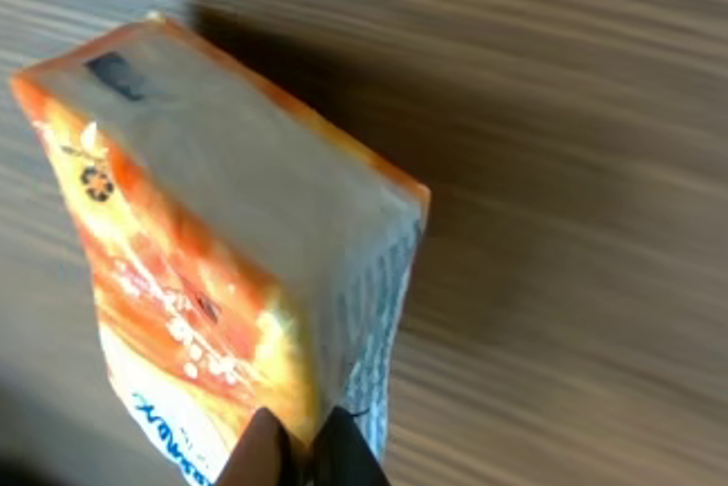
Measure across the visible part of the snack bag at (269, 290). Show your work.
True span ≈ 5.5 cm
Edges: (183, 28), (316, 432)
Span in the image = √((316 − 183)² + (432 − 28)²) = 425 px
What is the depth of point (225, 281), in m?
0.076
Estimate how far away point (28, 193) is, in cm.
16.3
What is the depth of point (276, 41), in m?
0.103
